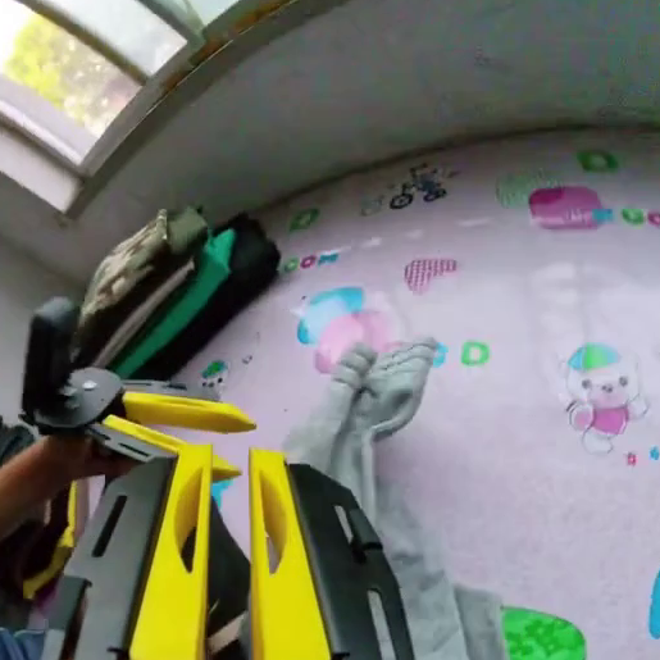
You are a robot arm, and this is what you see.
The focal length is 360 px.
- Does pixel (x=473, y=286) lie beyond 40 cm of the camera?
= yes
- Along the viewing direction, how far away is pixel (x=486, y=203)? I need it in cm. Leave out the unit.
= 73.2
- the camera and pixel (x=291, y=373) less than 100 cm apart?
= yes
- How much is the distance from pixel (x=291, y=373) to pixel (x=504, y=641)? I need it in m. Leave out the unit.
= 0.545
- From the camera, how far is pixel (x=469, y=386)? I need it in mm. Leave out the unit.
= 502
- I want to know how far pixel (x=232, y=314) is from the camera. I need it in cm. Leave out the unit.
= 87.5
